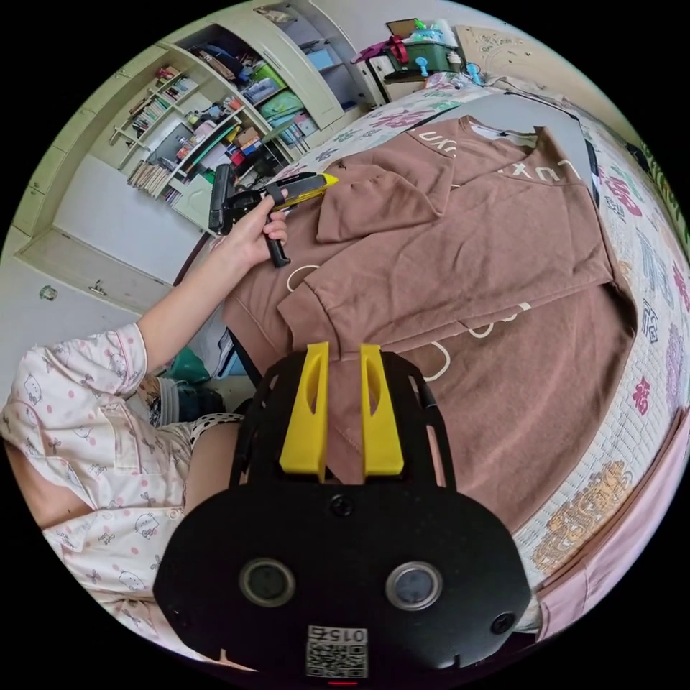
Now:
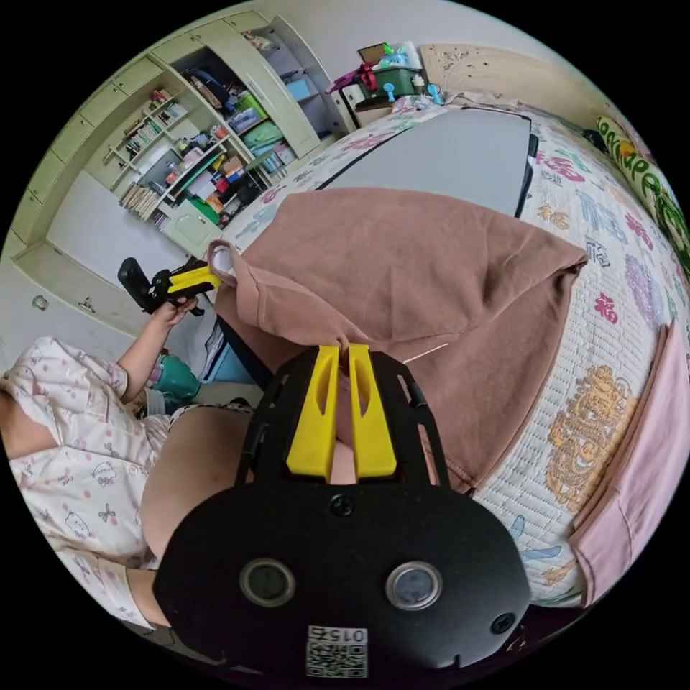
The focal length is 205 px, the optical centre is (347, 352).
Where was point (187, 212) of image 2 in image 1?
[200, 187]
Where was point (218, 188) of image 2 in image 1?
[233, 161]
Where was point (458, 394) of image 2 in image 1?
[486, 486]
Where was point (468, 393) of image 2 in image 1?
[495, 485]
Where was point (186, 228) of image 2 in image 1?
[199, 203]
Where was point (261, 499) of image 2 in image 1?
on the gripper
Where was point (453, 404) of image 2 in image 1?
[479, 493]
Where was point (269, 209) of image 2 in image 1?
hidden
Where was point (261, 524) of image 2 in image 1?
on the gripper
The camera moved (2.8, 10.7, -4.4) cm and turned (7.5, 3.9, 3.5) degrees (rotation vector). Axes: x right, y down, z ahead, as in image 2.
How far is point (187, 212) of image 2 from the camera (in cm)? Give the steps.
In image 1: (200, 187)
Lens distortion: too large to triangulate
Depth by eye: about 145.6 cm
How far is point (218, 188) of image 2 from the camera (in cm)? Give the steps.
In image 1: (233, 161)
Lens distortion: too large to triangulate
Depth by eye: about 168.7 cm
